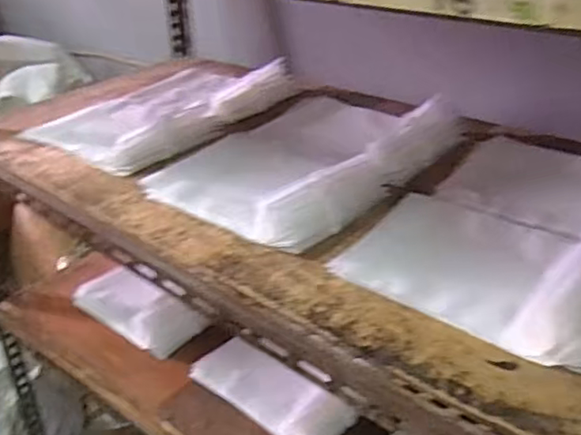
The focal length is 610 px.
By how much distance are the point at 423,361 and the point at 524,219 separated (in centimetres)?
24.8

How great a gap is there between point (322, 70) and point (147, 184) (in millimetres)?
541

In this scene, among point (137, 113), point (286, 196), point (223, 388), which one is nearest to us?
point (286, 196)

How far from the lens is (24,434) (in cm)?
131.7

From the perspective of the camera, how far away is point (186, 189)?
0.795 metres

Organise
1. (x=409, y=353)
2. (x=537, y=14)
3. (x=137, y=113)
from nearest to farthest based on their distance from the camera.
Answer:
(x=537, y=14), (x=409, y=353), (x=137, y=113)

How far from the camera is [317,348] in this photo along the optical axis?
53.5cm

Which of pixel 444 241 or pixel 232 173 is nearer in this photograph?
pixel 444 241

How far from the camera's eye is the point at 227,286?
62.2cm

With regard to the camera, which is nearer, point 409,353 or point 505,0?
point 505,0

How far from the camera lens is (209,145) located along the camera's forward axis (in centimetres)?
90.7

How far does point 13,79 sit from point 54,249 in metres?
0.584

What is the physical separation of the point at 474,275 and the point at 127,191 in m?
0.454

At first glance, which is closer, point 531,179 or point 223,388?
point 531,179

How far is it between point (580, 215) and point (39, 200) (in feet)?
2.251

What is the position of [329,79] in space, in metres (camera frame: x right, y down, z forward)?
(0.078, -0.276, 1.226)

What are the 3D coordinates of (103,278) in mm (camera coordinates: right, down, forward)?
(-344, 113, 1153)

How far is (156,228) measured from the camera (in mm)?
728

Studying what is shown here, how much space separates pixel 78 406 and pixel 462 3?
1.412 m

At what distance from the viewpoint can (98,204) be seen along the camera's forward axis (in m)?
0.772

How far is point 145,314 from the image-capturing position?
1.003 m

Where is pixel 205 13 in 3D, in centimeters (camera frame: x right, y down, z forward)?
(-18.6, -44.9, 136.2)

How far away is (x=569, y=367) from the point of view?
47.2 cm
